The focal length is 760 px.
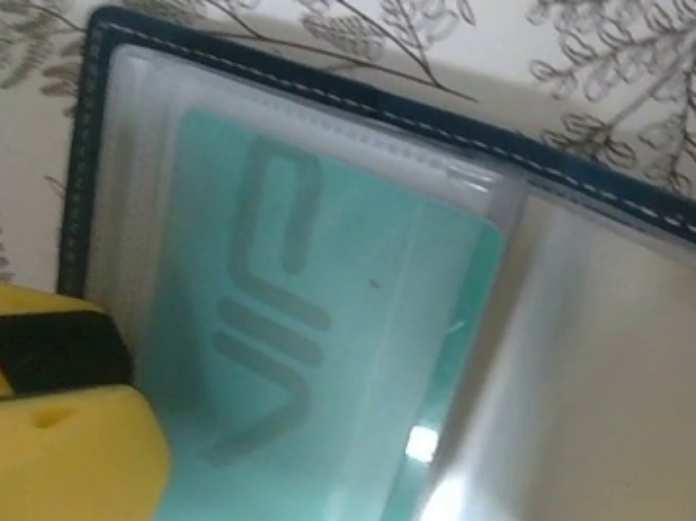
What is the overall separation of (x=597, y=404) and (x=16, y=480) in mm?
75

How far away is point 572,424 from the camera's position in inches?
4.17

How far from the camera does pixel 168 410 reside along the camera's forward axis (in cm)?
13.1

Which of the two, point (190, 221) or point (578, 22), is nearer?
point (578, 22)

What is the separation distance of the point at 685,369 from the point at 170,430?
8.4 centimetres

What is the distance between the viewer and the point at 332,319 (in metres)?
0.109

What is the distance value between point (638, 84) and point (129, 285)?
0.288ft

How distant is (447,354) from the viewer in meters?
0.101

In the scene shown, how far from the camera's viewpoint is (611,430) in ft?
0.339

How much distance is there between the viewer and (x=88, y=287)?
144 mm

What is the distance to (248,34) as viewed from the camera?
0.128 metres

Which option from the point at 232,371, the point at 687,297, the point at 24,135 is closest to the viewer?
the point at 687,297

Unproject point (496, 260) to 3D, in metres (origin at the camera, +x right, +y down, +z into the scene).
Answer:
(0.019, 0.000, 0.097)

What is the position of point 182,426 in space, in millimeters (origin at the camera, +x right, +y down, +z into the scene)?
(-28, 28, 129)

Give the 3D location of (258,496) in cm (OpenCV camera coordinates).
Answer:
(-1.5, 3.9, 12.2)

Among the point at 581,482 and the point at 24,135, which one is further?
the point at 24,135

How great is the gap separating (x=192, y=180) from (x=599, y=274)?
0.062 meters

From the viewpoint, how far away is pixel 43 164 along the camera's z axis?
15.8 cm

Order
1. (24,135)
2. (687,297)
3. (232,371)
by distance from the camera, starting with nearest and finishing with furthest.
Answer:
(687,297), (232,371), (24,135)

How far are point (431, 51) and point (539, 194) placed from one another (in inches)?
1.03

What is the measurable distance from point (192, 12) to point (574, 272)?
0.253ft

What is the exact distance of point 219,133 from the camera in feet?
0.377

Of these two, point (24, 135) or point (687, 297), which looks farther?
point (24, 135)
